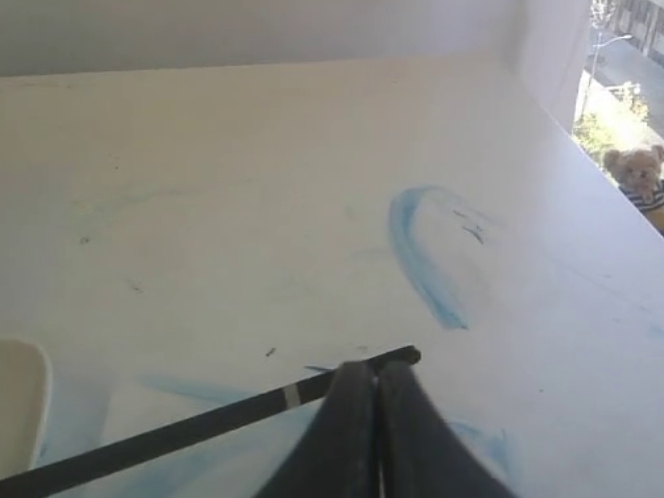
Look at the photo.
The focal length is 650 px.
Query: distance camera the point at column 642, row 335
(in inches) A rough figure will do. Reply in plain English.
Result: The z-distance from the camera to the point at column 642, row 335 is 14 in.
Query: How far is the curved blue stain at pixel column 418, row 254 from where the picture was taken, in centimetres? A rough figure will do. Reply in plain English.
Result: In camera coordinates, the curved blue stain at pixel column 418, row 254 has a depth of 42 cm.
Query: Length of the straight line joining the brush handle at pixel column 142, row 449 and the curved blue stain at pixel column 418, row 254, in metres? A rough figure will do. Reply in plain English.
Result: The segment joining the brush handle at pixel column 142, row 449 and the curved blue stain at pixel column 418, row 254 has a length of 0.20 m.
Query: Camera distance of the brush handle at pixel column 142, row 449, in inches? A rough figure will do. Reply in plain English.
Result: In camera coordinates, the brush handle at pixel column 142, row 449 has a depth of 12 in.
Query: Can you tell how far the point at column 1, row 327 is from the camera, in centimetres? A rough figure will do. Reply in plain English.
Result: The range from the camera to the point at column 1, row 327 is 37 cm.
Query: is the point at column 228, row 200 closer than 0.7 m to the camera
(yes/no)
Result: Yes
